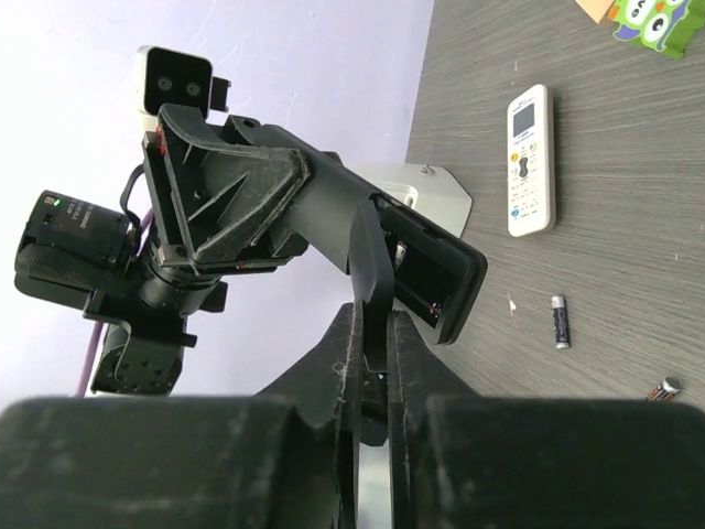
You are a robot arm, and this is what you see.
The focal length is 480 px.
The z-distance from the camera to pixel 61,117 is 644mm.
Pixel 534,194 sits 393mm from the camera.
From the viewpoint of this photo, pixel 41,32 is 618mm away.
